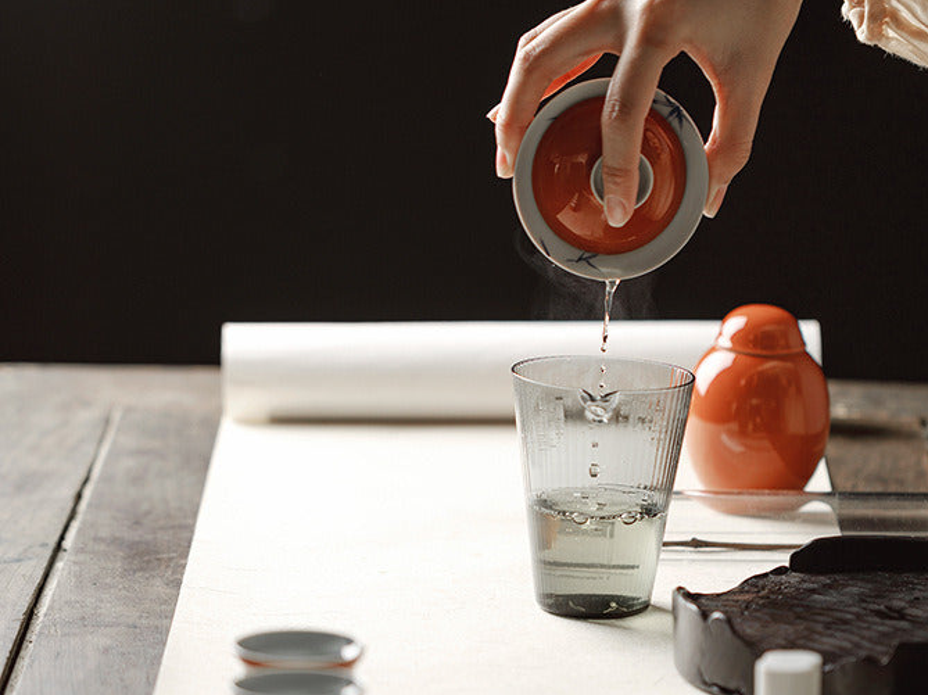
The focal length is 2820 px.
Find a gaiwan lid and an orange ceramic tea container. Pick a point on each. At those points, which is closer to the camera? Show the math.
Gaiwan lid: pixel (581, 189), depth ≈ 124.4 cm
Orange ceramic tea container: pixel (758, 405), depth ≈ 145.5 cm
Comparison: 124.4 < 145.5
Closer: gaiwan lid
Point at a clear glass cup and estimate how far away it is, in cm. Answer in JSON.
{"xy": [599, 476], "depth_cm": 123.4}
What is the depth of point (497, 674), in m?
1.167
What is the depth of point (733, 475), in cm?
147.1
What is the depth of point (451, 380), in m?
1.640
